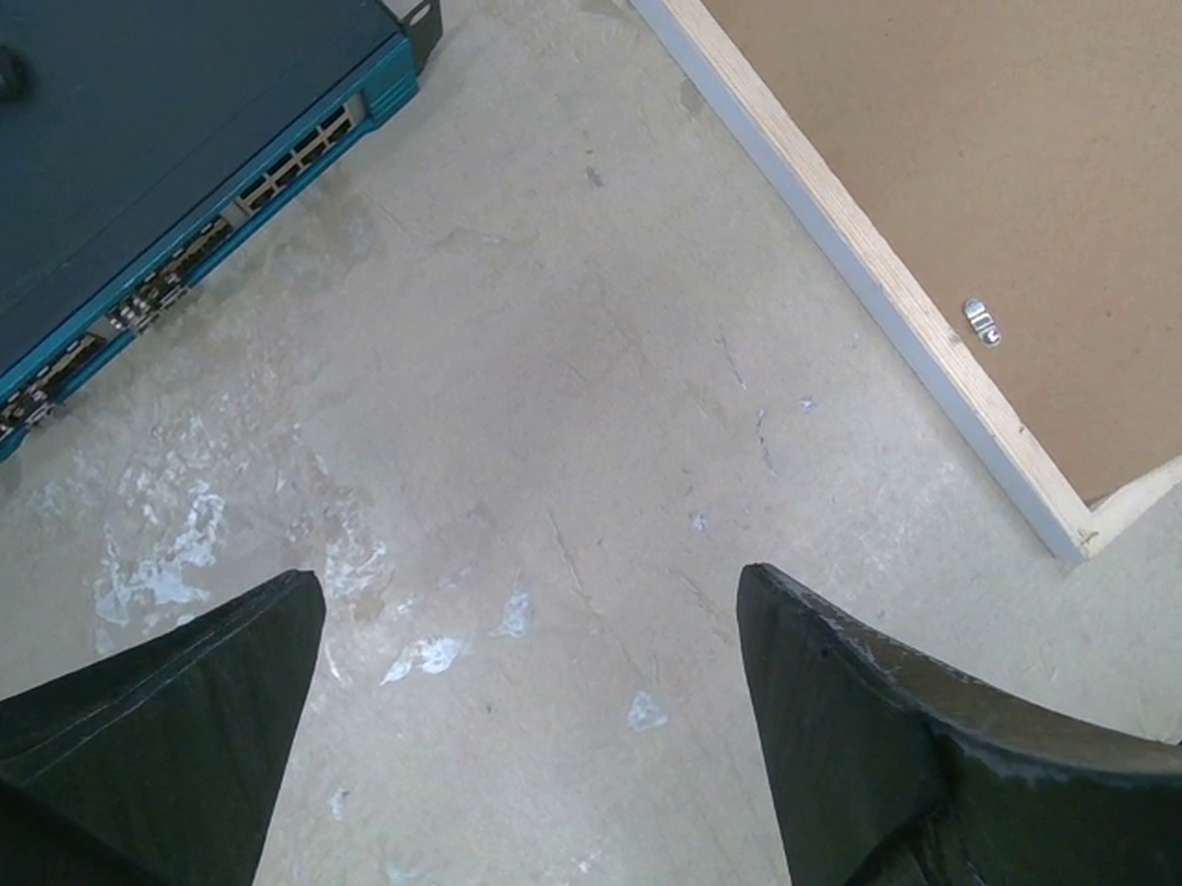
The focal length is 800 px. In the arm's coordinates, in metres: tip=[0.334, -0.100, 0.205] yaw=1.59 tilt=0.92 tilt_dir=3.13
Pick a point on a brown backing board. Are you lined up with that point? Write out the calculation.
Brown backing board: at (1085, 148)
Where the gripper would land if lowered straight down: (528, 549)
Error right in the image ≈ 0.251 m
Error up in the image ≈ 0.181 m
Image right, in the arm's axes = (cos(yaw), sin(yaw)) = (cos(1.59), sin(1.59)) = (-0.019, 1.000)
Image up, in the arm's axes = (-sin(yaw), cos(yaw)) = (-1.000, -0.019)
Move = error right · image right + error up · image up = 0.251 · (-0.019, 1.000) + 0.181 · (-1.000, -0.019) = (-0.186, 0.248) m
Goal = tip + move = (0.334, -0.100) + (-0.186, 0.248) = (0.148, 0.148) m
Distance to move = √((-0.186)² + 0.248²) = 0.310 m
Lined up (within 0.02 m)? 0.310 ≥ 0.02, so no
